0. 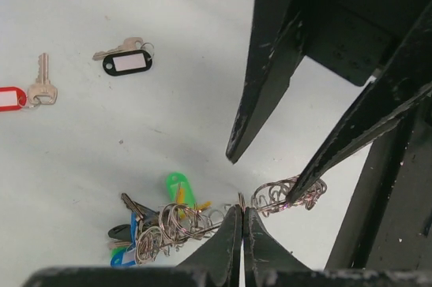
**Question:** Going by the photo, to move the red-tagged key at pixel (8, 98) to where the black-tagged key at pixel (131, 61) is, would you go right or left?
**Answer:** right

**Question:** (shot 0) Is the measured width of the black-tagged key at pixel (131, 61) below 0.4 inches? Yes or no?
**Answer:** no

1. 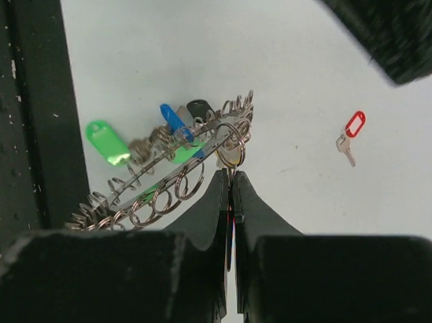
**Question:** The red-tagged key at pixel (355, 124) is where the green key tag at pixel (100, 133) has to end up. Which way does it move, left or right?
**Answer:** right

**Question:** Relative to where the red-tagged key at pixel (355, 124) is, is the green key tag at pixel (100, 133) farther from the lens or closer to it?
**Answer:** closer

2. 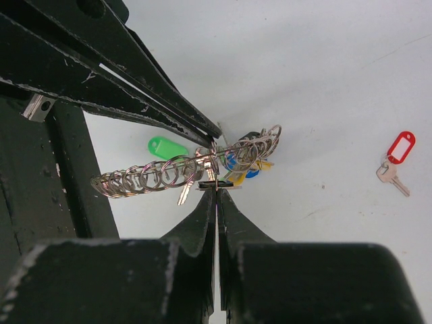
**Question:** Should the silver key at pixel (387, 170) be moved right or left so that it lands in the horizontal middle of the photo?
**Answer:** left

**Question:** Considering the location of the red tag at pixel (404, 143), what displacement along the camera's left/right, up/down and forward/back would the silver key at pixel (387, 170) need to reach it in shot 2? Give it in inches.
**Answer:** right by 0.9, then up by 1.4, then forward by 0.1

